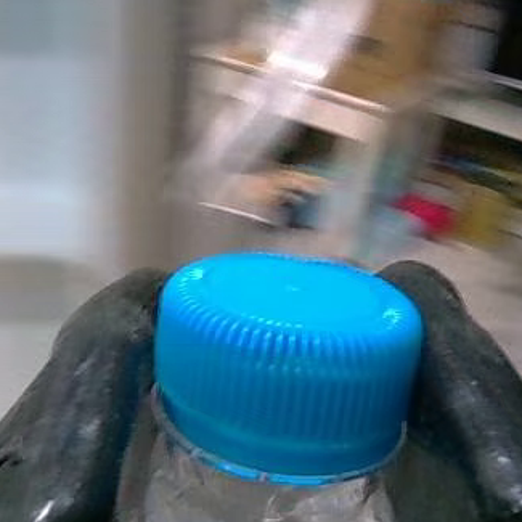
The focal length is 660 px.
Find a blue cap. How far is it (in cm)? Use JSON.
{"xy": [288, 355], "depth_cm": 6.5}
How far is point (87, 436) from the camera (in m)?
0.06
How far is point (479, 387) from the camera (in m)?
0.07
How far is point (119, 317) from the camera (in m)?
0.08
